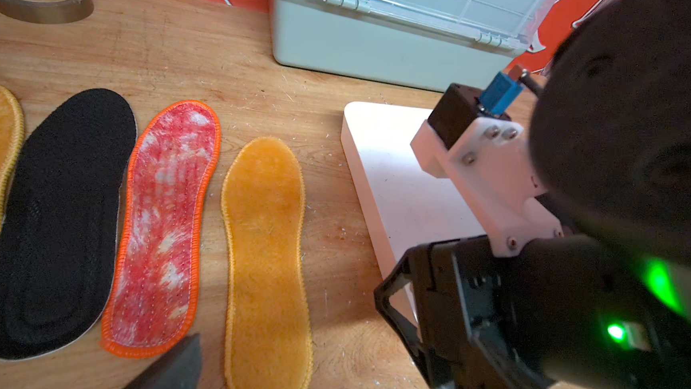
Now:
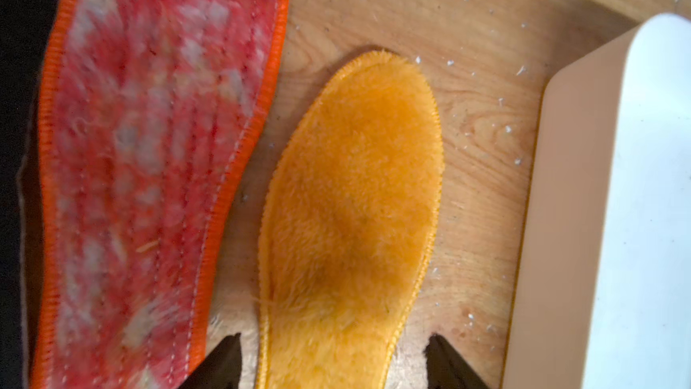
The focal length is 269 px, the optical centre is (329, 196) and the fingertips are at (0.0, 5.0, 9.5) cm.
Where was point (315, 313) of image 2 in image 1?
[253, 227]
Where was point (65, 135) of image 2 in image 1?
[137, 175]
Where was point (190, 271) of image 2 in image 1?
[189, 217]
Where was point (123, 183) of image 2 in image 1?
[158, 190]
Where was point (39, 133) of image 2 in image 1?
[128, 175]
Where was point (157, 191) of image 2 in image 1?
[172, 190]
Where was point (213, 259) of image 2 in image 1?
[199, 211]
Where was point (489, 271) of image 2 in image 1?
[345, 208]
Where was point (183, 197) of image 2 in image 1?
[184, 191]
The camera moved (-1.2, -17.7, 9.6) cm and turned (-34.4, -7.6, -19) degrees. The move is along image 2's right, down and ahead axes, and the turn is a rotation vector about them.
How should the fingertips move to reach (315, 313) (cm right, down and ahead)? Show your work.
In image 1: (253, 227)
Lens distortion: small
Corrected for the turn = (253, 227) rotated by (34.4, 7.6, 19) degrees = (305, 33)
Disparity in y = 33 - 313 = -280 px
Pixels from centre = 33 - 196 = -163 px
Depth = (focal length × move down - pixels from centre × move ahead) / disparity = (269 × (-17.7) - (-163) × 9.6) / (-280) = (-4761.3 - (-1564.8)) / (-280) = -3196.5 / (-280) = 11.4 cm
Right of the camera ≈ -0.6 cm
Down from the camera ≈ 4.7 cm
From the fingertips = (right, down, depth) - fingertips = (-0.6, 4.7, 11.4) - (0.0, 5.0, 9.5) = (-0.6, -0.3, 1.9) cm
Is that point where the fingertips would close? no
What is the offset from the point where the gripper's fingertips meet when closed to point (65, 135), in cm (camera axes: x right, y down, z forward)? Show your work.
In image 1: (137, 175)
Lens distortion: small
Corrected for the turn = (137, 175) rotated by (34.4, 7.6, 19) degrees = (183, -88)
Disparity in y = -88 - 135 = -223 px
Pixels from centre = -88 - 196 = -284 px
Depth = (focal length × move down - pixels from centre × move ahead) / disparity = (269 × (-17.7) - (-284) × 9.6) / (-223) = (-4761.3 - (-2726.4)) / (-223) = -2034.9 / (-223) = 9.1 cm
Right of the camera ≈ -9.0 cm
Down from the camera ≈ -1.9 cm
From the fingertips = (right, down, depth) - fingertips = (-9.0, -1.9, 9.1) - (0.0, 5.0, 9.5) = (-9.0, -6.9, -0.4) cm
Is that point where the fingertips would close? no
